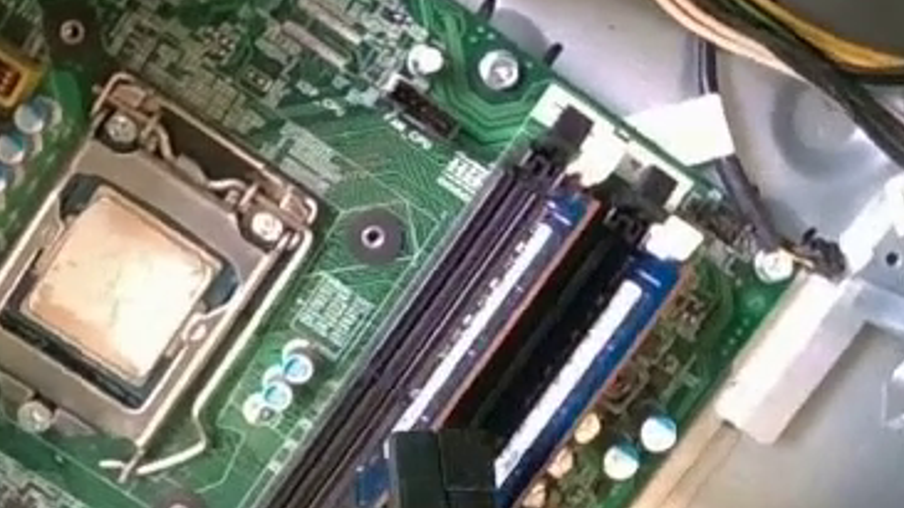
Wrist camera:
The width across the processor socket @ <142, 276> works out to 5.1 centimeters.
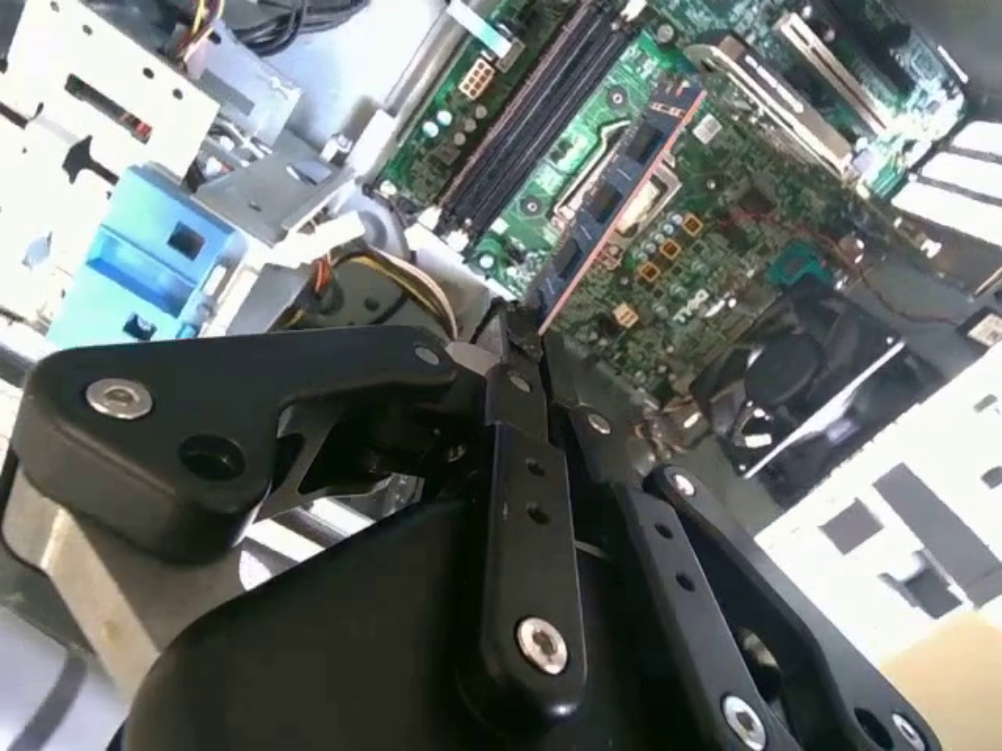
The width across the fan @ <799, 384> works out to 9.1 centimeters.
